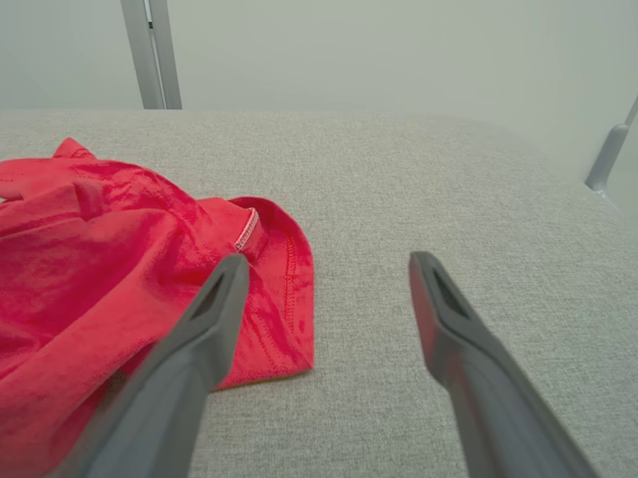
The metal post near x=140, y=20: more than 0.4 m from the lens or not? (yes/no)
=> Yes
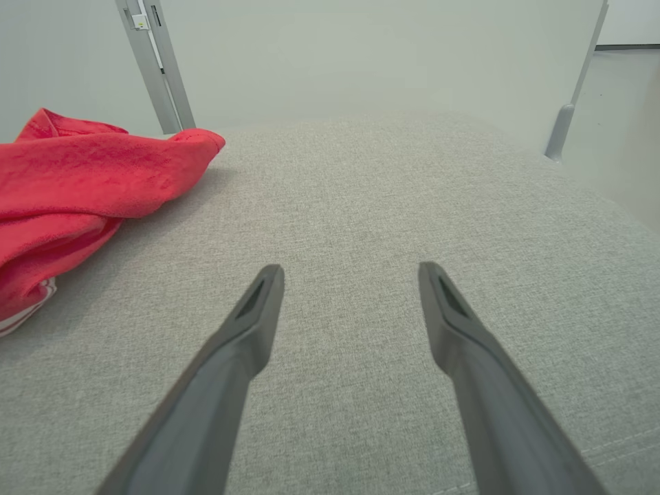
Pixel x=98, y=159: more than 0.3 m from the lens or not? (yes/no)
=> No
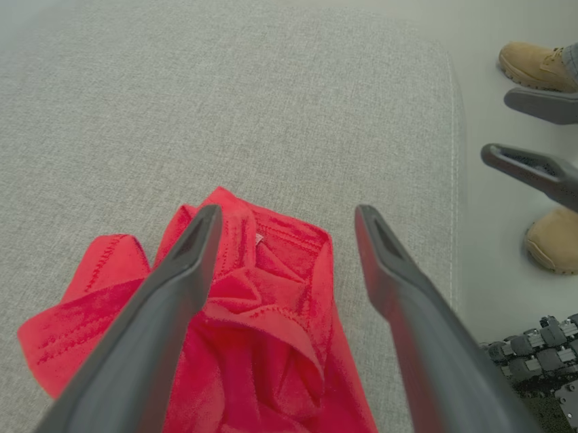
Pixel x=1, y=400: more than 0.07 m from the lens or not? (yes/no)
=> Yes
